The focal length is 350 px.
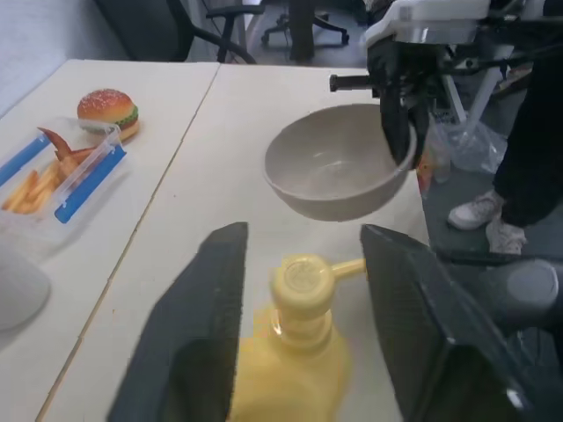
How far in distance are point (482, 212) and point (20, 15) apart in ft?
4.577

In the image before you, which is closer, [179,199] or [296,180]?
[296,180]

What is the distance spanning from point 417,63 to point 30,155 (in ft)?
1.744

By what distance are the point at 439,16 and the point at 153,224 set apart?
39.1 centimetres

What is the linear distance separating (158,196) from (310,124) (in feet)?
0.879

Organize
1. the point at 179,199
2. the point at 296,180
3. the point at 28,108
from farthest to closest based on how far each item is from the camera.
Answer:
the point at 28,108, the point at 179,199, the point at 296,180

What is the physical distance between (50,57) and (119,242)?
0.560 metres

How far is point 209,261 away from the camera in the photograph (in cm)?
7.4

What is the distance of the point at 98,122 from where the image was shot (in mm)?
514

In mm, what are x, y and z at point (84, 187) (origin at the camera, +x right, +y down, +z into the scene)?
(-260, -32, 456)

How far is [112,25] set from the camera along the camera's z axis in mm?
888

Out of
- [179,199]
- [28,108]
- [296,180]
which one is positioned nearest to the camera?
[296,180]

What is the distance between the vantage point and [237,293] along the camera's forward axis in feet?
0.257

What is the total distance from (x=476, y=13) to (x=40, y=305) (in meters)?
0.485

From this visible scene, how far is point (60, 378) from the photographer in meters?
0.341

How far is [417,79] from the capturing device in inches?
10.90

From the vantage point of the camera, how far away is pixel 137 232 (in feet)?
1.493

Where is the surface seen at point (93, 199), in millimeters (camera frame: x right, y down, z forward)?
(-271, -18, 498)

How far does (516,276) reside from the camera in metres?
0.415

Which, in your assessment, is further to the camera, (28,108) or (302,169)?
(28,108)

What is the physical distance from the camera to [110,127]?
501mm

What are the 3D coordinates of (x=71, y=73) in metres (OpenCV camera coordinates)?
(-0.497, -0.329, 0.812)

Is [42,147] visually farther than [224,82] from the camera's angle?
No
